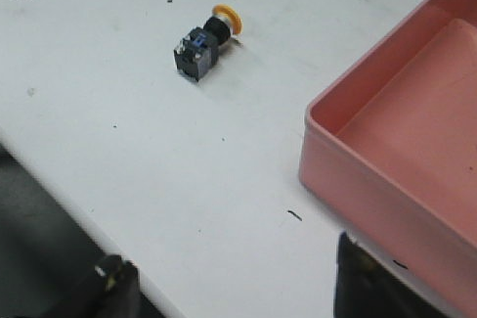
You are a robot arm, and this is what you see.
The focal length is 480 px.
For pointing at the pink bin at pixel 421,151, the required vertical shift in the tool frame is down.
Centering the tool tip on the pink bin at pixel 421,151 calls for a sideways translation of 18.5 centimetres right.
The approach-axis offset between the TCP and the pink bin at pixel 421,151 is 34.3 centimetres.
